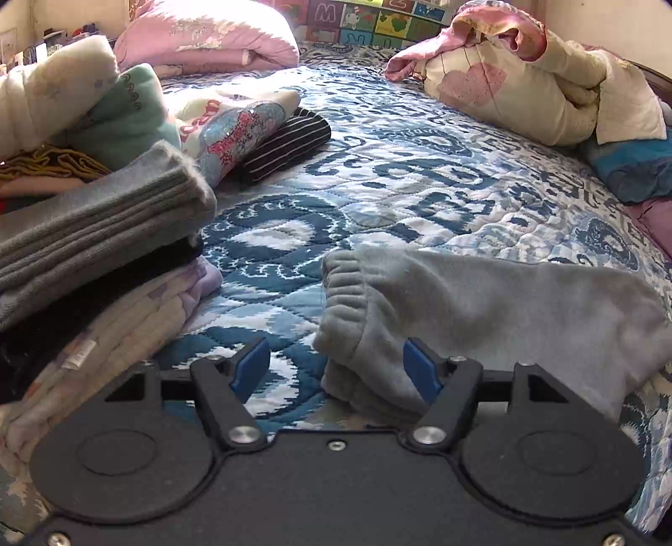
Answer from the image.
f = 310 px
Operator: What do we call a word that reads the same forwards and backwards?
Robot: It is called a palindrome.
Operator: If you stretched a string from the point at (308, 379) straight to the point @ (524, 80), how long would it be? Spell it out.
Robot: Ninety-one centimetres
Operator: depth of the point @ (524, 80)
Spell it out.
Robot: Sixty-three centimetres
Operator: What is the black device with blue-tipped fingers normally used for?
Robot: It is used for gripping and picking up objects.
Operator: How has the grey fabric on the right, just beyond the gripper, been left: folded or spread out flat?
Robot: Folded
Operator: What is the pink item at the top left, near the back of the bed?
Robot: A pink pillow or folded bedding
Operator: Between the point at (543, 40) and the point at (306, 217), which is further from where the shot was taken?
Robot: The point at (543, 40)
Operator: What's the depth of the blue patterned quilt @ (399, 185) in this frame? Spell it out.
Robot: Forty centimetres
